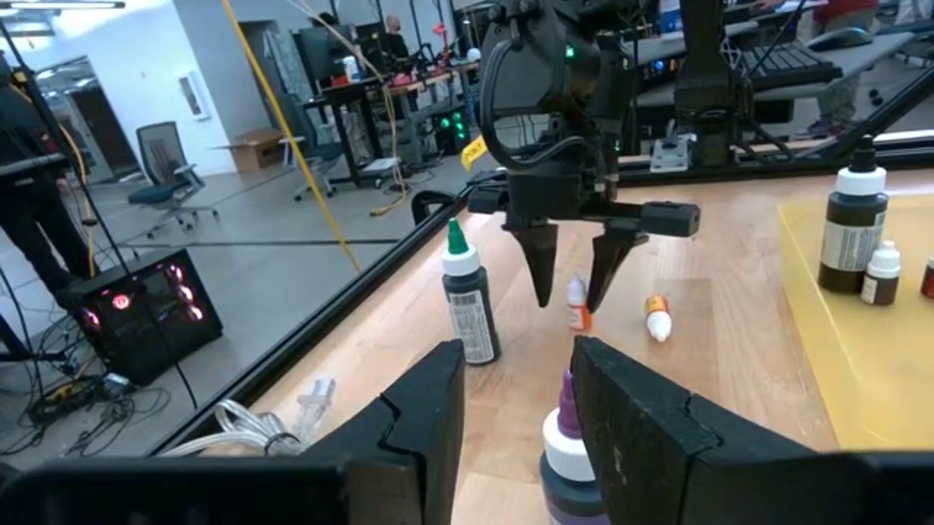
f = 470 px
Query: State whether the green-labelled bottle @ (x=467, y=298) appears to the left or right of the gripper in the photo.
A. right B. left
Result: B
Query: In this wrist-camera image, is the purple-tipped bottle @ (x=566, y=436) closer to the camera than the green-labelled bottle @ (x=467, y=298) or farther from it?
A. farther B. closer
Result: B
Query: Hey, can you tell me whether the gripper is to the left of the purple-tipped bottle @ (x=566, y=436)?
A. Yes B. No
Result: A
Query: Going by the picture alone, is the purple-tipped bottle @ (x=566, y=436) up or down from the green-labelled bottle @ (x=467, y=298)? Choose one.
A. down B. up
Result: A
